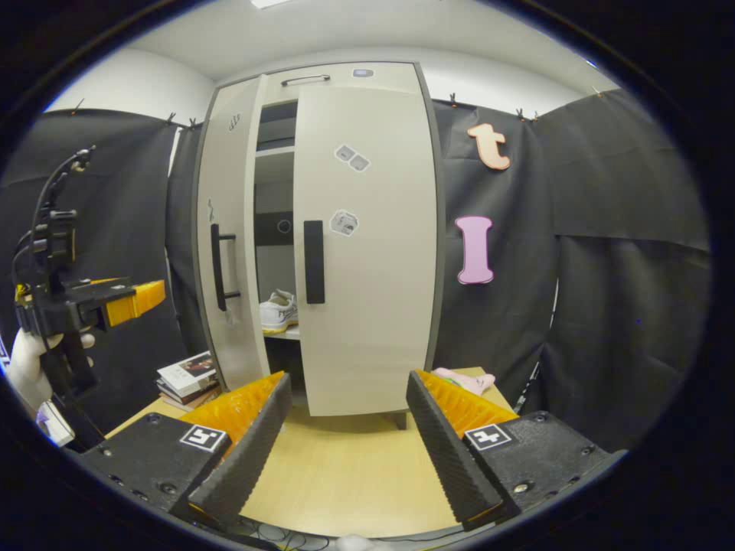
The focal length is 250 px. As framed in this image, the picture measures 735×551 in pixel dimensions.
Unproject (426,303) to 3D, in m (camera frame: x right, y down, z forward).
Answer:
(0.112, 0.059, 0.453)

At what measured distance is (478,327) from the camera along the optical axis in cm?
101.1

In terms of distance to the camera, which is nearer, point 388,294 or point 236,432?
point 236,432

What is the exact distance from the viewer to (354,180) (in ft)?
1.277

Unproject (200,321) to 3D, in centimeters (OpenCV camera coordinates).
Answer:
(-83.9, 26.0, 101.0)

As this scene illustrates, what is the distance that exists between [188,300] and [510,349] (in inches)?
64.25

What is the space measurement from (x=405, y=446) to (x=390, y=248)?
53.3 centimetres

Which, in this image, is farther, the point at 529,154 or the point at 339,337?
the point at 529,154

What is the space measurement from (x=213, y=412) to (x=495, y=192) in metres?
1.157

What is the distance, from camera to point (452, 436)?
0.073 metres

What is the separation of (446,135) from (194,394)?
4.851 feet

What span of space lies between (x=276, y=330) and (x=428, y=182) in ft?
1.521

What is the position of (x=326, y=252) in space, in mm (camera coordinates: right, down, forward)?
(-68, -43, 404)

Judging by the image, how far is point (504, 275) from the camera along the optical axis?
966 mm

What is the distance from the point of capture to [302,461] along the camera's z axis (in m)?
0.392

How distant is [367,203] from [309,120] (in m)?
0.211

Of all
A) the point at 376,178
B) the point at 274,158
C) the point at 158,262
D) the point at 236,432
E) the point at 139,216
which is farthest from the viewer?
the point at 158,262

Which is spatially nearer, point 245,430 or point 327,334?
point 245,430

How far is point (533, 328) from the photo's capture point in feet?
3.199

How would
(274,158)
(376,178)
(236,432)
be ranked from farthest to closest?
(274,158) → (376,178) → (236,432)

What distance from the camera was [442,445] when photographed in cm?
7.6

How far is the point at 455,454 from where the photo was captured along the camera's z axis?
0.205ft

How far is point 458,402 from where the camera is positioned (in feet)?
0.340
